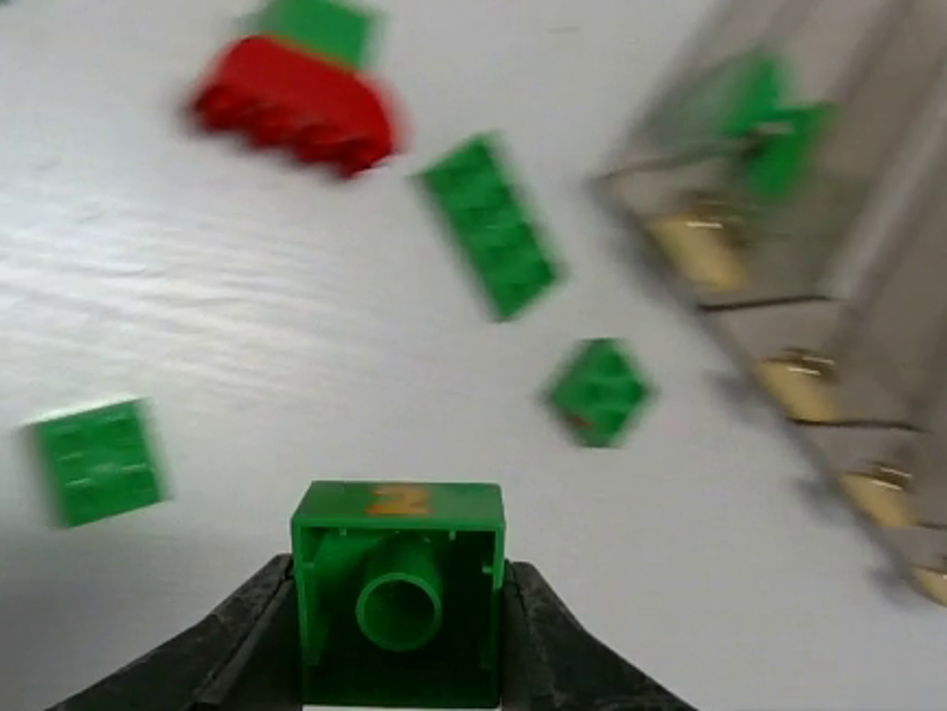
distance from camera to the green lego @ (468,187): 31cm
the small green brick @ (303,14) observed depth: 26cm
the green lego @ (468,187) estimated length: 6cm
